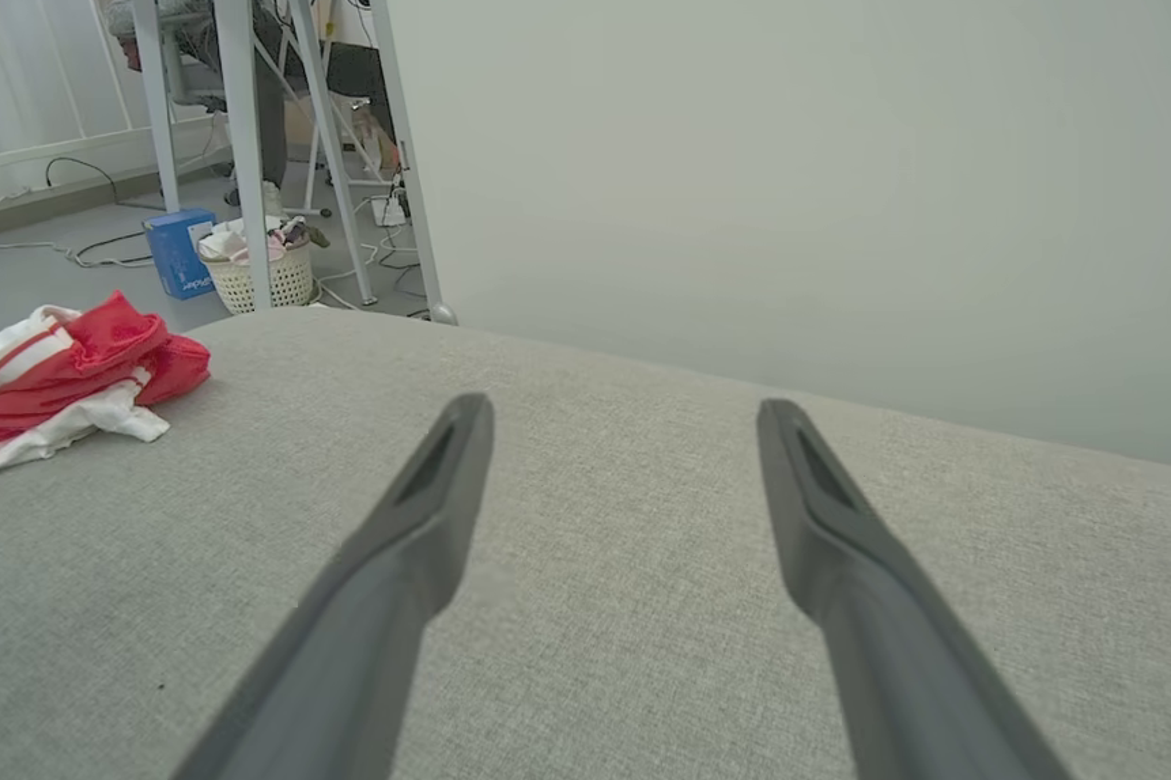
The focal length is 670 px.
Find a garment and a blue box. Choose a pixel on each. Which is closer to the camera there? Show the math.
Garment: pixel (19, 389), depth: about 37.5 cm
Blue box: pixel (176, 230), depth: about 163.3 cm
Comparison: 37.5 < 163.3
Answer: garment
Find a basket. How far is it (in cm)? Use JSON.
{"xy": [291, 271], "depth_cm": 153.0}
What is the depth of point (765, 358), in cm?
66.3
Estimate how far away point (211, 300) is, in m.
1.662
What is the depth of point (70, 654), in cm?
26.5
